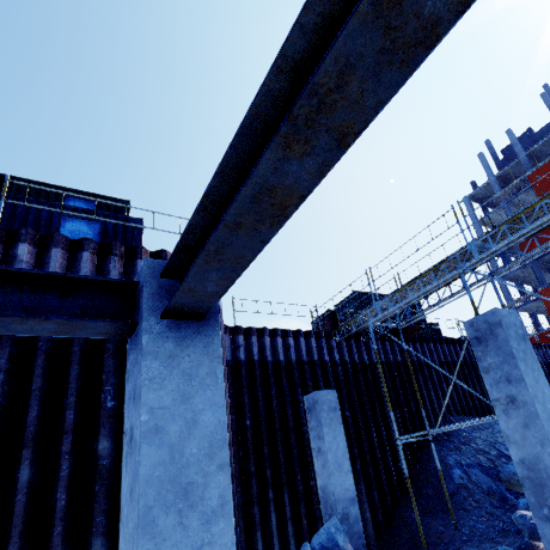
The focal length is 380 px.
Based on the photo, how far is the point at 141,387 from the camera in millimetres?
2715

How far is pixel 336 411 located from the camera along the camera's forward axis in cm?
924

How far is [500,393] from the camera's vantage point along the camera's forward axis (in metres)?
5.26

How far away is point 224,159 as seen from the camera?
2.15 meters

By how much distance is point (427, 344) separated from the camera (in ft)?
58.6

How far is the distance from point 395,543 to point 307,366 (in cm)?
634

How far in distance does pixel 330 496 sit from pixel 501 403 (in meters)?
4.80

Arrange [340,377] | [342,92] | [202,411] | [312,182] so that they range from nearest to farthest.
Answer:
[342,92]
[312,182]
[202,411]
[340,377]

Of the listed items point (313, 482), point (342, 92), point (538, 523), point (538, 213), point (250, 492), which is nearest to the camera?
point (342, 92)

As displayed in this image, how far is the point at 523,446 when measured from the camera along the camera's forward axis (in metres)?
4.88

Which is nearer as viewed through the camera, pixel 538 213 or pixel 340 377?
pixel 538 213

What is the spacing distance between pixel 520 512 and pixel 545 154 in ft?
154

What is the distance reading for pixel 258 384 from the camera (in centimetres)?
1270

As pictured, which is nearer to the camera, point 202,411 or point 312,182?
point 312,182

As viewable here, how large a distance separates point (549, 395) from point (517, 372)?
2.00 ft

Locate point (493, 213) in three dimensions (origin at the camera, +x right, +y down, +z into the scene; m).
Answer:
(26.82, -7.49, 44.85)

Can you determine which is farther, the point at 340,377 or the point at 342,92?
the point at 340,377

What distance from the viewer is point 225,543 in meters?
2.47

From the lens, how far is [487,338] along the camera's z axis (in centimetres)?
556

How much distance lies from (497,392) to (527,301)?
42.3m

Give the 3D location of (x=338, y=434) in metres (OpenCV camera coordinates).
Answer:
(1.56, 3.85, 8.96)

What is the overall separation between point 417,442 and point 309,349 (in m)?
5.92

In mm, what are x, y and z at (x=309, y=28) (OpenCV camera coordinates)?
(145, -993, 1575)
